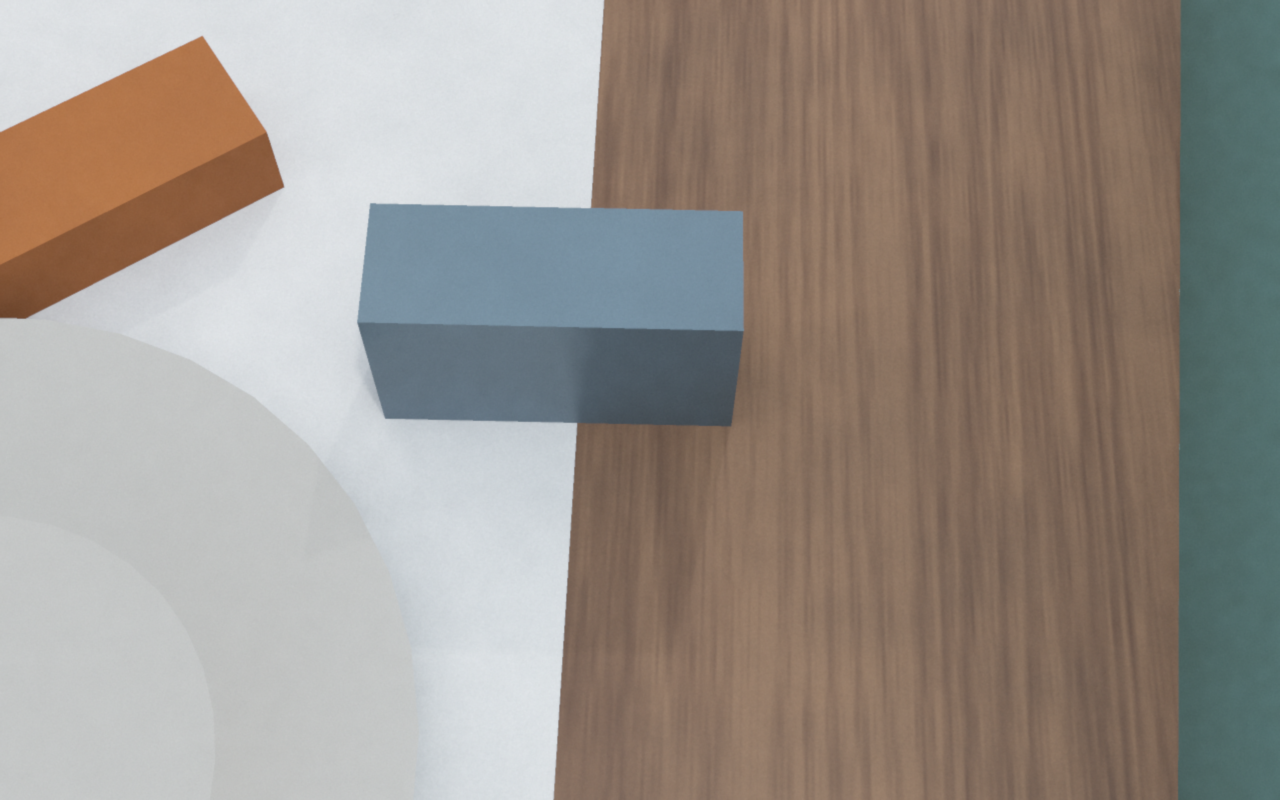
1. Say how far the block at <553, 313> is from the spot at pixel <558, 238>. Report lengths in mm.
20
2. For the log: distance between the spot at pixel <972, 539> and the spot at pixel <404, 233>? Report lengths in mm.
155
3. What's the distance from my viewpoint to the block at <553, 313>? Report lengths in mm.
383
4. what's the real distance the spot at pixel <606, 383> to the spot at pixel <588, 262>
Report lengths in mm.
33
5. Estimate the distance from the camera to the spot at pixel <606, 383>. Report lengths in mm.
406
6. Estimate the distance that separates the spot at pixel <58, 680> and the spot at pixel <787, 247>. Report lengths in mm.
211
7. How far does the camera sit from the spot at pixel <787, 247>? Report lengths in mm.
450
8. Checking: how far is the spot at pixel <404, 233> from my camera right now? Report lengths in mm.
392
